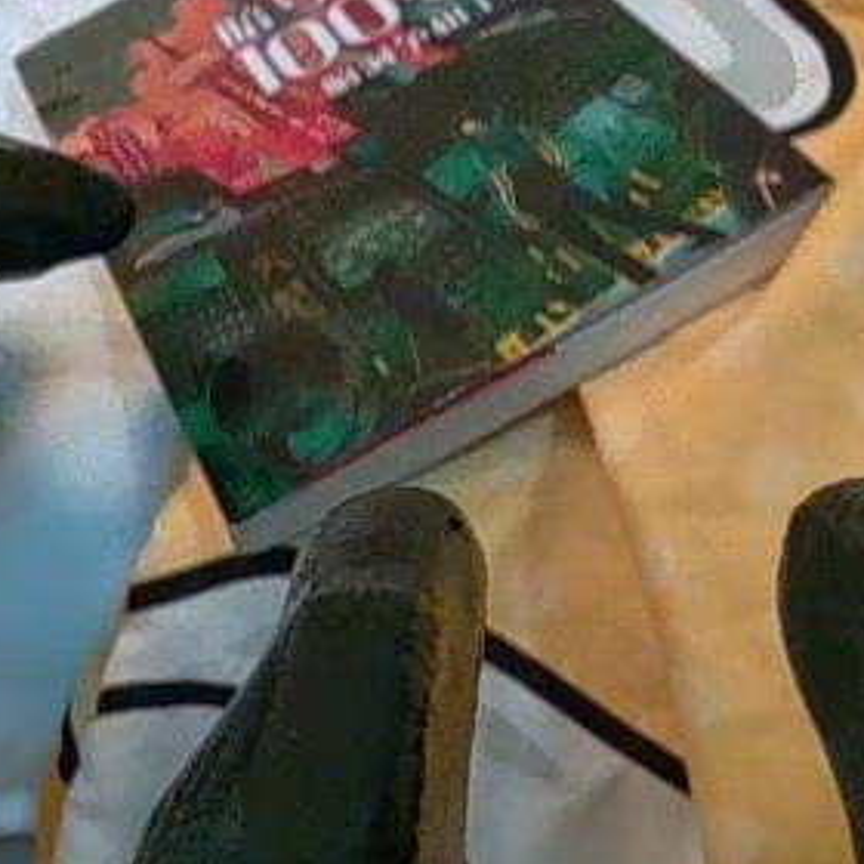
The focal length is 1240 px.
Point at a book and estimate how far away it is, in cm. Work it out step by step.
Position in the image: (421, 158)
Edges: (128, 308), (660, 34)
Size in the image = sqrt((660 - 128)^2 + (308 - 34)^2) = 598 px
Real size: about 14.3 cm
Distance = focal length * real size / size in the image = 1240 * 14.3 / 598 = 29.7 cm
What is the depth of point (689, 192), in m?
0.266
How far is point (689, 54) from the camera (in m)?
0.310
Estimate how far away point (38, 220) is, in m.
0.250
